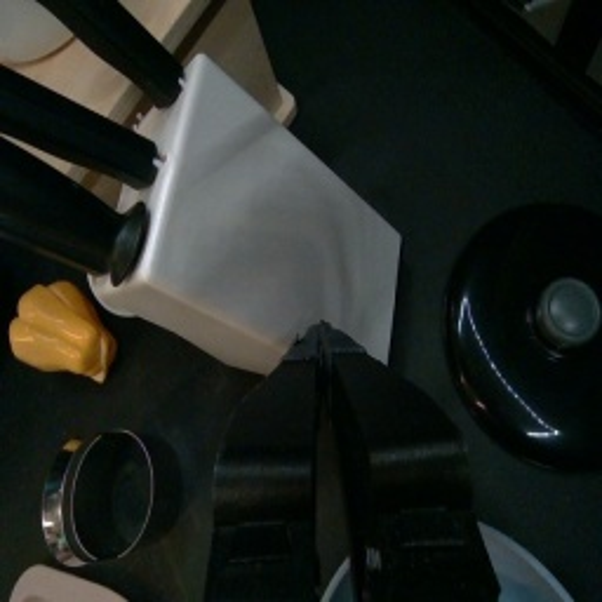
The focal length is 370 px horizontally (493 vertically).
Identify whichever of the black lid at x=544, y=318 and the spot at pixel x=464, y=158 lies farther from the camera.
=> spot at pixel x=464, y=158
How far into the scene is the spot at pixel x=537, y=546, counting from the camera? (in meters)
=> 0.194
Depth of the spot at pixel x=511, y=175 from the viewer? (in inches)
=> 9.8
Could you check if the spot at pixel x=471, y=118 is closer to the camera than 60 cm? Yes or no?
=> yes
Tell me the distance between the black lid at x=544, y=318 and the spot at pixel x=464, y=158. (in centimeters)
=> 10.2
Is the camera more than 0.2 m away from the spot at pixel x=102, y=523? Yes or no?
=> yes
